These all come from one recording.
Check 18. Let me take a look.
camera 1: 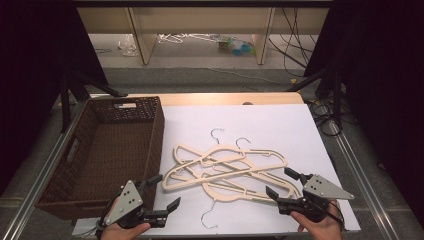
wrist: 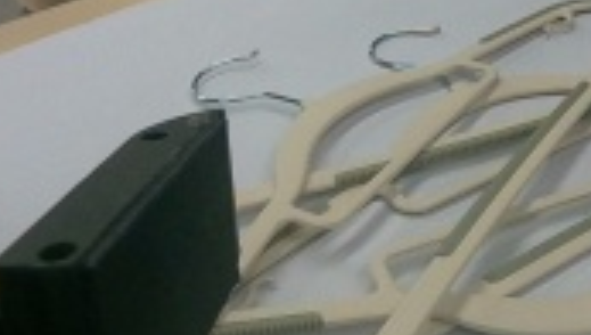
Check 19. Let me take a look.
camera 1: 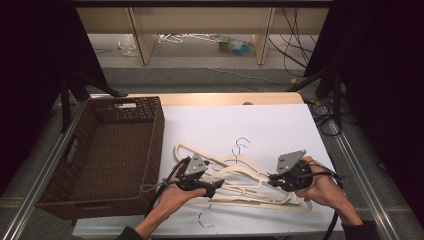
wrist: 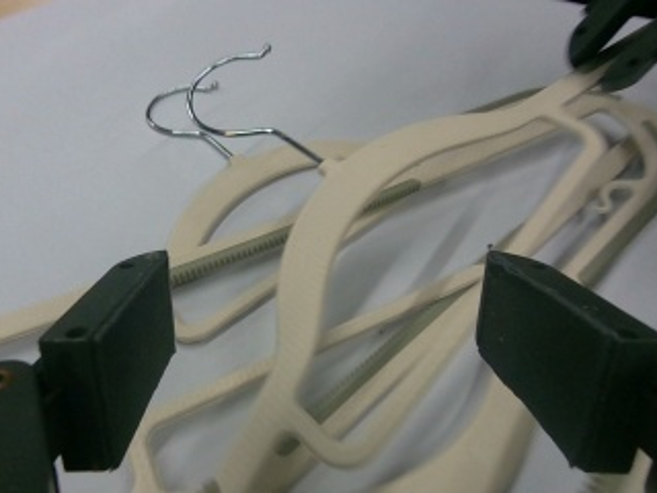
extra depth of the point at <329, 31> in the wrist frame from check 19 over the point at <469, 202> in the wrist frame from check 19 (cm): 9.7
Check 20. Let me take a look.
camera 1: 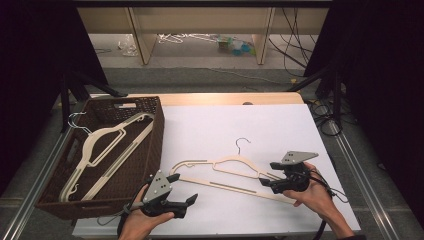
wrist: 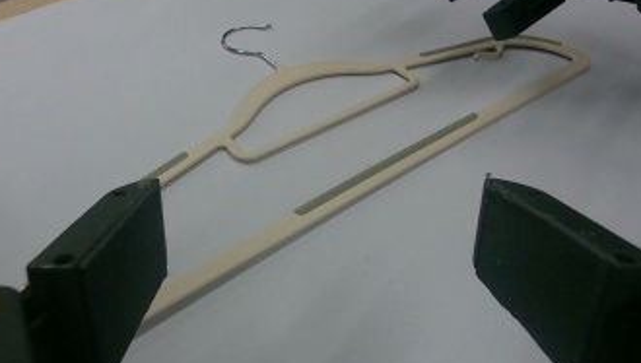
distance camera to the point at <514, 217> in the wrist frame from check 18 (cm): 29.6
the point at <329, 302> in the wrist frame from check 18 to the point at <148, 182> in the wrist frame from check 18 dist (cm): 19.9
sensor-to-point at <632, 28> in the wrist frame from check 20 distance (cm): 39.6
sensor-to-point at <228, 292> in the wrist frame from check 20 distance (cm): 18.9
